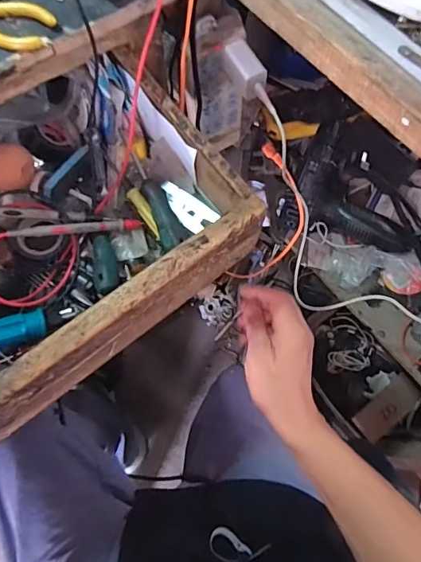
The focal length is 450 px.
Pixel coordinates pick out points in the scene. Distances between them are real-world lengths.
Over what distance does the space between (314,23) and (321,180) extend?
33.8cm

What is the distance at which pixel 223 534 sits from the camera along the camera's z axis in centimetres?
40.6

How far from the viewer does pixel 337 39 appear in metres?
0.327

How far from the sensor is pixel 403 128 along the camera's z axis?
0.325 m

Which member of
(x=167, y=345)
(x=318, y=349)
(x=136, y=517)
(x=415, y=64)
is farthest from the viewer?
(x=167, y=345)

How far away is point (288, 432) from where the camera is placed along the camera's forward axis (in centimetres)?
43.2

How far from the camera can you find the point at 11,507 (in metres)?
0.528

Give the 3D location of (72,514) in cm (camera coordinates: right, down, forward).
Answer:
(-14.9, 25.0, 52.2)

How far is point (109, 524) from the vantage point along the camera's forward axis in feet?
1.708

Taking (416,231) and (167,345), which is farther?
(167,345)

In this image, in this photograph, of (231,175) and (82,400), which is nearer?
(231,175)

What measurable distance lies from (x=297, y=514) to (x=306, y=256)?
13.49 inches

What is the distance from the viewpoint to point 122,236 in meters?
0.471

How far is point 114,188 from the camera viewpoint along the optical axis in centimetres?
47.4

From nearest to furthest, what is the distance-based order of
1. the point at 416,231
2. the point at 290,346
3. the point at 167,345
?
1. the point at 290,346
2. the point at 416,231
3. the point at 167,345

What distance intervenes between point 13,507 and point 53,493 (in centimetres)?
4.4

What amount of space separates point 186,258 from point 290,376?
6.26 inches

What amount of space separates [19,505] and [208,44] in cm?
54.7

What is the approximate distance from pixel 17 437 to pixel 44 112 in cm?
37.5

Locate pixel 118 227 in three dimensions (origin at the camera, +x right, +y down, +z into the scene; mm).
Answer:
(-96, -57, 465)

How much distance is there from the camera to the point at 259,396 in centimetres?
44.2

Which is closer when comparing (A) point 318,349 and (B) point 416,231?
(B) point 416,231

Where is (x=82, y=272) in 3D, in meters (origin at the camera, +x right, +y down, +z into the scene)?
(-0.128, -0.010, 0.455)
